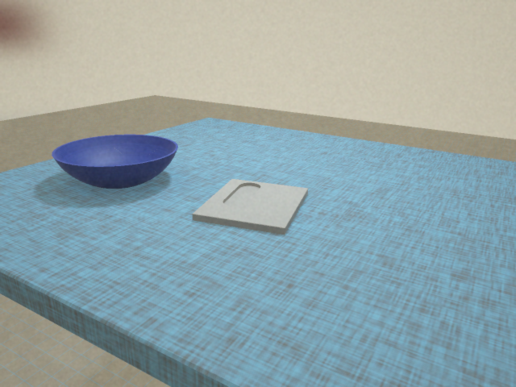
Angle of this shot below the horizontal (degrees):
21
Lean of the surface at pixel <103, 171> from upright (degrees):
26
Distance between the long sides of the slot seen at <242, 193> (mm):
29
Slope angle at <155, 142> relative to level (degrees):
63
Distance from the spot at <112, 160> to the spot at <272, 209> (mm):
283
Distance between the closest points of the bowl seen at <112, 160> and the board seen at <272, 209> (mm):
80
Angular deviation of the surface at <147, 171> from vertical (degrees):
35
